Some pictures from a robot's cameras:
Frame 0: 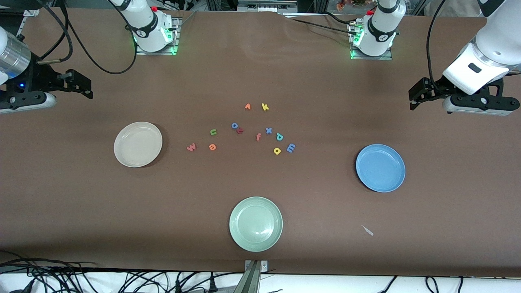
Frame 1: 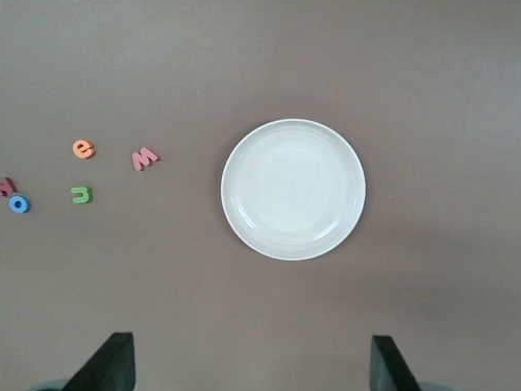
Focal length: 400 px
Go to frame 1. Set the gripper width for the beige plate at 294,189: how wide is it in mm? About 200 mm
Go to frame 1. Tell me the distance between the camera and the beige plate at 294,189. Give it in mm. About 574 mm
